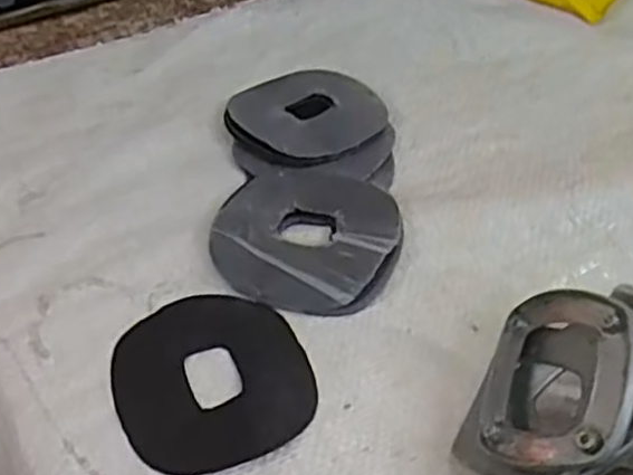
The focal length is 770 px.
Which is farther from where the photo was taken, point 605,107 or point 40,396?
point 605,107

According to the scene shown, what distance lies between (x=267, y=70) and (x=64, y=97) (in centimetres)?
12.1

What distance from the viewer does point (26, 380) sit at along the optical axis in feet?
1.00

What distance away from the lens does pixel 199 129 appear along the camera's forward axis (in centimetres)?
43.5

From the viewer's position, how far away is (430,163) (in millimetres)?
411

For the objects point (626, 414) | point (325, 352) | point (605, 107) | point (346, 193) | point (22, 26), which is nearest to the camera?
point (626, 414)

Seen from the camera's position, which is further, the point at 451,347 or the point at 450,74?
the point at 450,74

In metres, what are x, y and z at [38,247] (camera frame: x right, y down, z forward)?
(-0.130, 0.005, 0.357)

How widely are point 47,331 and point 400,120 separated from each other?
8.91 inches

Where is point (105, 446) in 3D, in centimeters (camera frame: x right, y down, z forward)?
(-7.9, 7.8, 28.9)

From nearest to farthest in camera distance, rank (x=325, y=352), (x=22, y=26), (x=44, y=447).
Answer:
(x=44, y=447) → (x=325, y=352) → (x=22, y=26)

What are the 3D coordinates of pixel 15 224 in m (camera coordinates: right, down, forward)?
(-0.147, -0.007, 0.372)

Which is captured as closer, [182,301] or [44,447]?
[44,447]

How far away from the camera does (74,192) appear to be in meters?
0.39

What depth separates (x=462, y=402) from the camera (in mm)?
305

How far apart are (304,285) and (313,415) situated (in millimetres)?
62

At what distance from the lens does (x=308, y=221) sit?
36.7 cm

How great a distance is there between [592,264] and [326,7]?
26.4 centimetres

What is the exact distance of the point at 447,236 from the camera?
0.37 meters

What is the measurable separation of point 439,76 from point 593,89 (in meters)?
0.09

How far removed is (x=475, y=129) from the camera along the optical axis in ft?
1.42

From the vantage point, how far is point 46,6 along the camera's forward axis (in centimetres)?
51.7

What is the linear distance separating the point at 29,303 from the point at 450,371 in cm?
18.2
